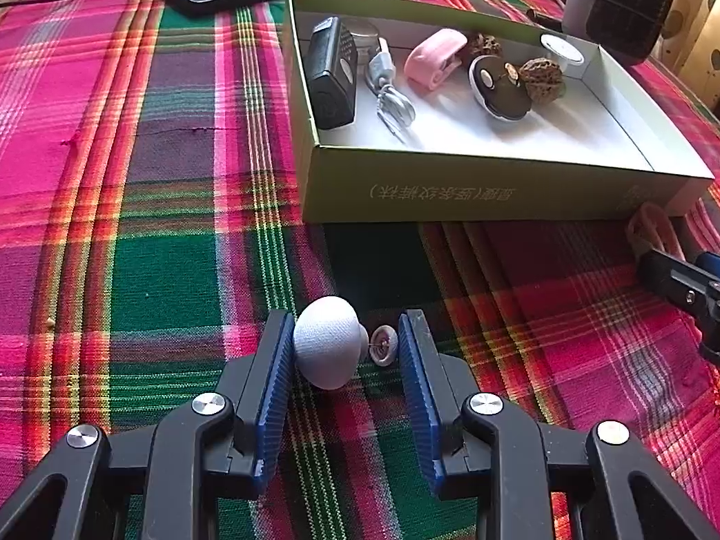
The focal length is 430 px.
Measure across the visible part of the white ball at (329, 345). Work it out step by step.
Physical span ~ 2.3 cm
Edge pixels: (308, 306), (348, 380)
Apparent span = sqrt((348 - 308)**2 + (380 - 306)**2) = 84 px
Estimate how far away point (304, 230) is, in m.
0.153
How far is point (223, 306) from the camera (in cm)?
12.9
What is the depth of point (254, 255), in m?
0.143
